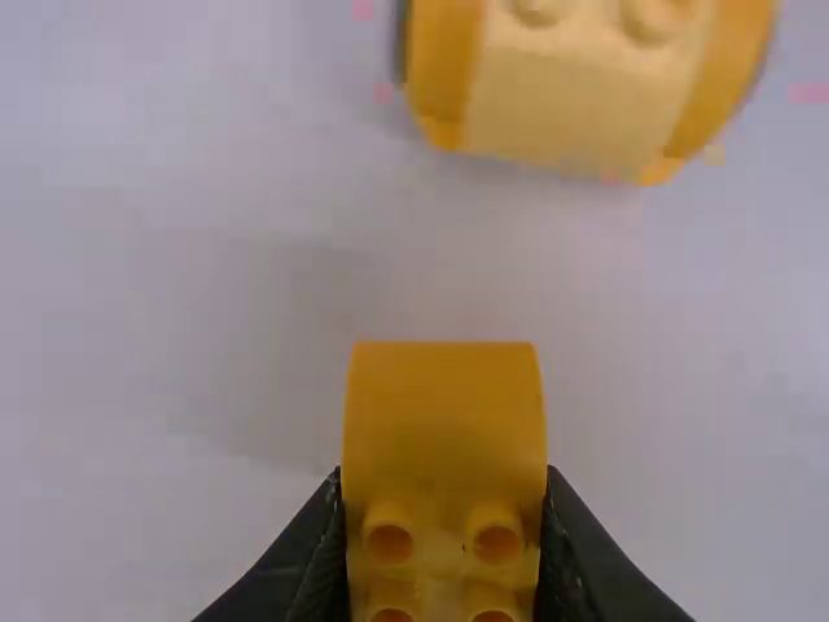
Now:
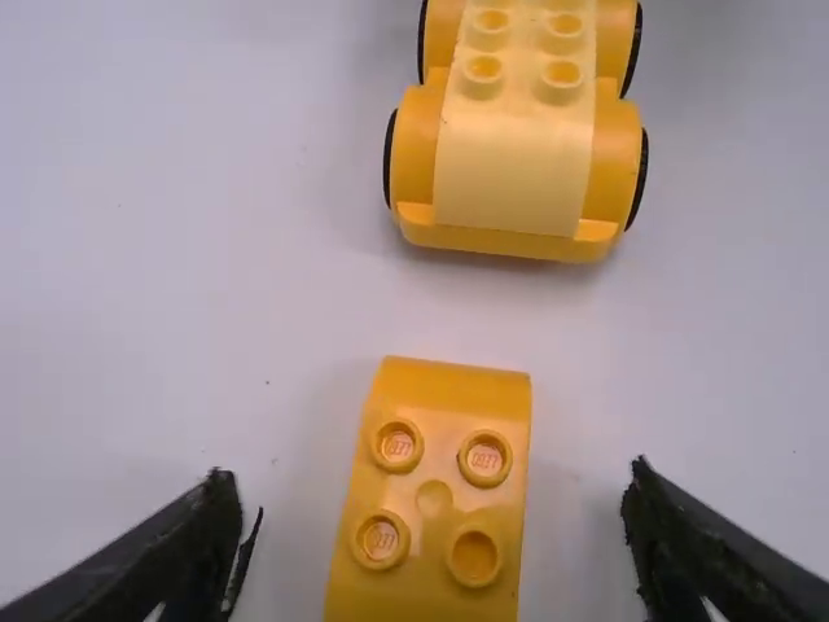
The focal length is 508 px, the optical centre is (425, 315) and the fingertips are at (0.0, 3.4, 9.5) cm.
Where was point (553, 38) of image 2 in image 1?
out of view
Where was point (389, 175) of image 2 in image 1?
[404, 65]
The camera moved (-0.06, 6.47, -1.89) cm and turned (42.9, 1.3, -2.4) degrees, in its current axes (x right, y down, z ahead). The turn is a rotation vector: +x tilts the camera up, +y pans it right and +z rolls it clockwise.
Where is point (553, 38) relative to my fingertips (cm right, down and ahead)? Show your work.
In image 1: out of view, so can't triangulate
Estimated depth: about 11.2 cm
Right of the camera = (x - centre x) * depth / focal length = (553 - 425) * 11.2 / 508 = 2.8 cm
Down from the camera = (y - centre y) * depth / focal length = (38 - 315) * 11.2 / 508 = -6.1 cm
Offset = (right, down, depth) - fingertips = (2.8, -6.1, 11.2) - (0.0, 3.4, 9.5) = (2.8, -9.5, 1.7) cm
Between the fingers? no
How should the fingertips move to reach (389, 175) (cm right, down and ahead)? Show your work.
In image 1: (404, 65)
Lens distortion: small
Corrected for the turn = (404, 65) rotated by (-42.9, -1.3, 2.4) degrees = (395, 466)
Parallax in y = 466 - 175 = 291 px
Pixels from centre = 466 - 315 = 151 px
Depth = (focal length * move down - pixels from centre * move ahead) / parallax = (508 * 6.47 - 151 * (-1.89)) / 291 = (3286.76 - (-285.39)) / 291 = 3572.15 / 291 = 12.3 cm
Right of the camera = (x - centre x) * depth / focal length = (389 - 425) * 12.3 / 508 = -0.9 cm
Down from the camera = (y - centre y) * depth / focal length = (175 - 315) * 12.3 / 508 = -3.4 cm
Offset = (right, down, depth) - fingertips = (-0.9, -3.4, 12.3) - (0.0, 3.4, 9.5) = (-0.9, -6.8, 2.8) cm
Between the fingers? no
